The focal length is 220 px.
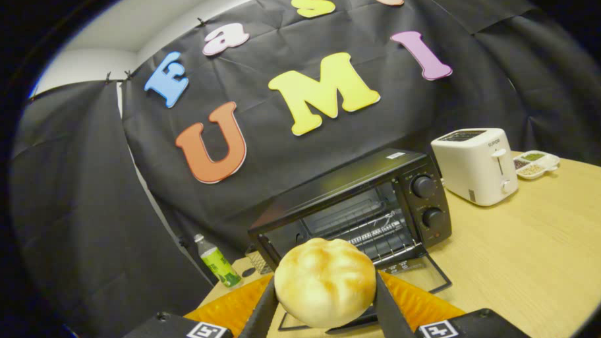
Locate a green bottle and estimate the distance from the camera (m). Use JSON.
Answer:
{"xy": [218, 261], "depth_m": 0.505}

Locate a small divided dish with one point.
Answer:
[534,164]

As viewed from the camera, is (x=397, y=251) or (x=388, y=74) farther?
(x=388, y=74)

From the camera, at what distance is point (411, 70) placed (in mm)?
677

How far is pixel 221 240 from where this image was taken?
2.644 feet

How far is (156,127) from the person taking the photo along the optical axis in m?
0.861

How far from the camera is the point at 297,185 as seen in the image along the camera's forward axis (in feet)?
2.434

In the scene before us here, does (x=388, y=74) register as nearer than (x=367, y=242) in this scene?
No

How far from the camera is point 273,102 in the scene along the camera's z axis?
78.9 cm

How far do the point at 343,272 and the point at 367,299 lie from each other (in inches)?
1.00

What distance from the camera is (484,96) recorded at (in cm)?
62.8

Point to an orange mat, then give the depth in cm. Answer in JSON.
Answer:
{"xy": [228, 308], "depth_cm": 8.8}

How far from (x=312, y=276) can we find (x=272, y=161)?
2.222 feet

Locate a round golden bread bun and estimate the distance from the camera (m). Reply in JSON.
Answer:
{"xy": [325, 282], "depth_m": 0.104}

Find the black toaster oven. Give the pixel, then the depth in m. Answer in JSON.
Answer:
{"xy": [360, 212], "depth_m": 0.534}

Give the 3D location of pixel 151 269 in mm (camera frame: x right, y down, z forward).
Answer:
(-614, 416, 611)

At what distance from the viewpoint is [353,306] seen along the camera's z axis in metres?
0.094

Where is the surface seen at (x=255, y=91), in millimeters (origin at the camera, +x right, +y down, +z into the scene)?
(-186, -358, 807)

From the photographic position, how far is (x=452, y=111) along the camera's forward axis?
2.175ft

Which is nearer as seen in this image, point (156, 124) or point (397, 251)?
point (397, 251)

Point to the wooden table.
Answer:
(531, 261)

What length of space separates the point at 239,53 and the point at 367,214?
93.8cm

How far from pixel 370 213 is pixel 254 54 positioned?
88.0cm
